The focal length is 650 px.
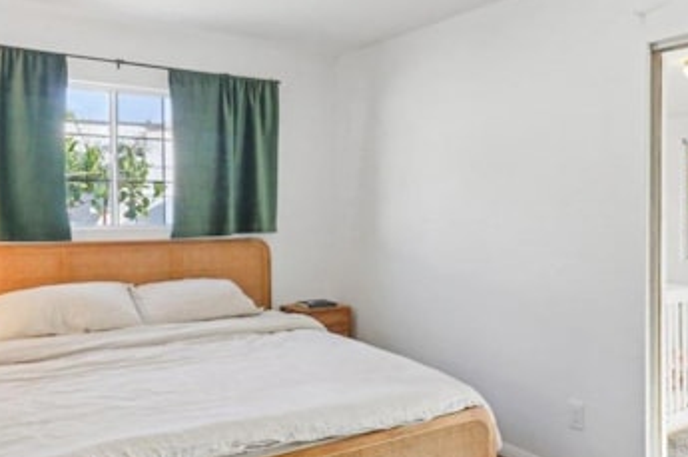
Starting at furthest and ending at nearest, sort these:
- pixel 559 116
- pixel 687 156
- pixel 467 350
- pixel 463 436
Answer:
pixel 687 156, pixel 467 350, pixel 559 116, pixel 463 436

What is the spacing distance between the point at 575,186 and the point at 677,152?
390 centimetres

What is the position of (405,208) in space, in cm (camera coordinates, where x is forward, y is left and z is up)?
(424, -41, 13)

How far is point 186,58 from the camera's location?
13.9 feet

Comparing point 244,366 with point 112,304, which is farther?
point 112,304

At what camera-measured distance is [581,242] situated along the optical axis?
3.09m

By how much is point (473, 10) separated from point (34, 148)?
102 inches

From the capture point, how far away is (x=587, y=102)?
306cm

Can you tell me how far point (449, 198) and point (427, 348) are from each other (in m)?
0.96

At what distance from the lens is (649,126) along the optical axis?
2.83m

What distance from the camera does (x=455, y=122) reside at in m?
3.81

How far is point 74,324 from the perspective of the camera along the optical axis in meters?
3.42

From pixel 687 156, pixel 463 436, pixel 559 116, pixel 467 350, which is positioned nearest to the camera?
pixel 463 436

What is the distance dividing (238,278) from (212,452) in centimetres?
228

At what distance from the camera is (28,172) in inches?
144

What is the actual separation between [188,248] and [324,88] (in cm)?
155

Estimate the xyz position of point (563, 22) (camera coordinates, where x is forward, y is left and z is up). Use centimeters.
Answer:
(317, -108, 102)

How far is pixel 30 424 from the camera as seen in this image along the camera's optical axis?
7.26ft

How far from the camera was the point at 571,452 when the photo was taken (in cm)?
318

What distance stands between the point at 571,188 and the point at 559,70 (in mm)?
591

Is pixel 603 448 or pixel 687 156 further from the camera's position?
pixel 687 156

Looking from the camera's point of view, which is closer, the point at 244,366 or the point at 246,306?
the point at 244,366

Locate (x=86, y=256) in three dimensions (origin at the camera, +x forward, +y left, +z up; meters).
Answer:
(3.87, 1.51, -0.16)
